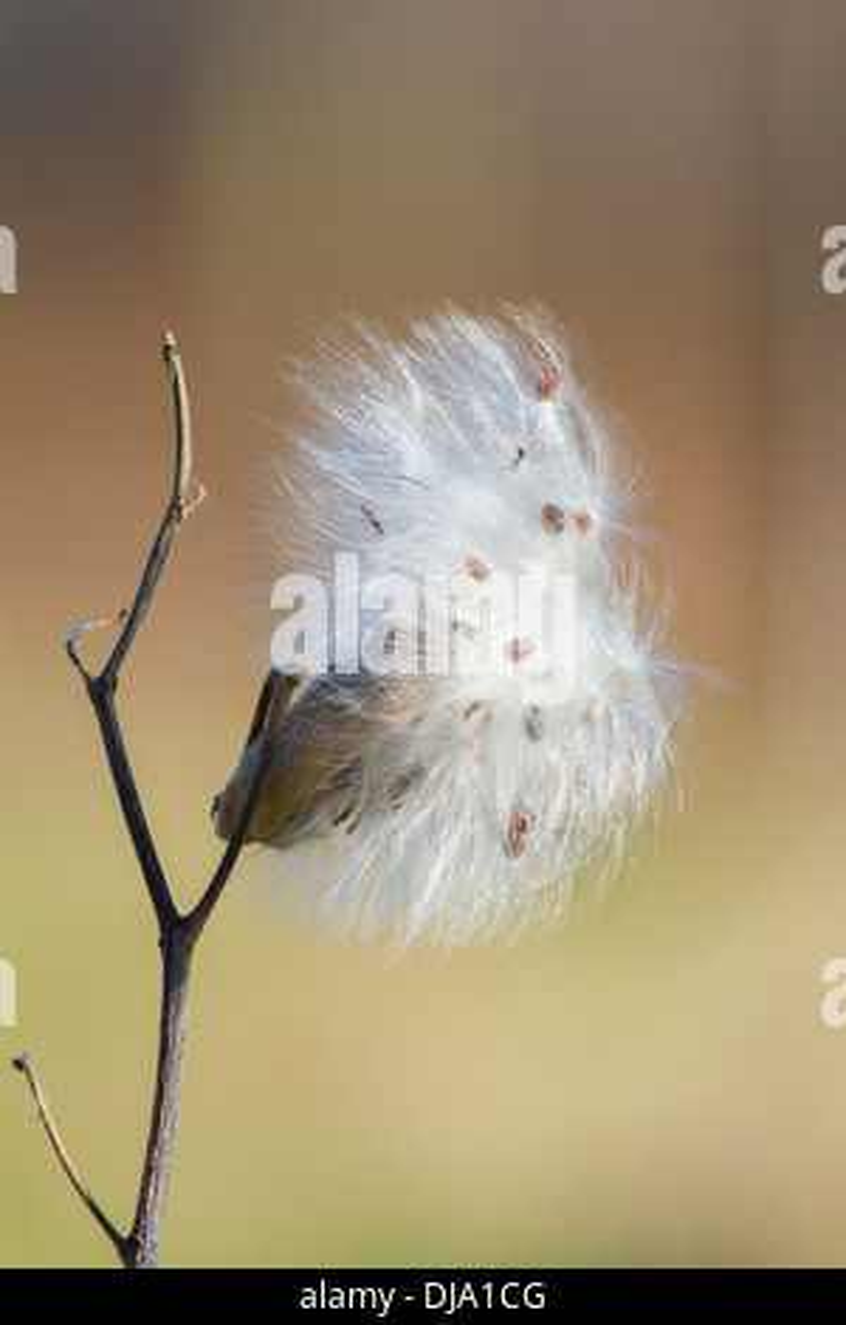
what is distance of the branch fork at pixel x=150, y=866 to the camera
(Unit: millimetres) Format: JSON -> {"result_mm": 268}
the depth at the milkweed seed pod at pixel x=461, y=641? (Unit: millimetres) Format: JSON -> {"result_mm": 297}
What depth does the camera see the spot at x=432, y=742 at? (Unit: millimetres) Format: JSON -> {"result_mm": 302}
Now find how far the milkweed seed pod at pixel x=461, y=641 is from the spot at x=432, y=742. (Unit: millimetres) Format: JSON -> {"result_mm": 16}
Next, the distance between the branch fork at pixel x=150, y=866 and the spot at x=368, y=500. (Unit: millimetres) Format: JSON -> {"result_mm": 79}
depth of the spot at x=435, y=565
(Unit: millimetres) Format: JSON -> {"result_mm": 305}
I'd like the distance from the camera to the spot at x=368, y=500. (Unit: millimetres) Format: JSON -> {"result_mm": 322}
